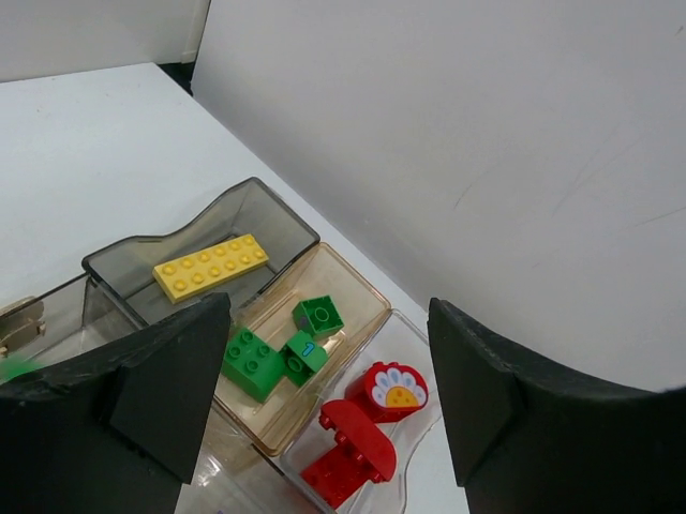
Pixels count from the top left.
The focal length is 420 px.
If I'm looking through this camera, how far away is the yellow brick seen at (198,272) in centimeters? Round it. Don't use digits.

thirty-four centimetres

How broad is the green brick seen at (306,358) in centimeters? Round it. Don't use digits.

three centimetres

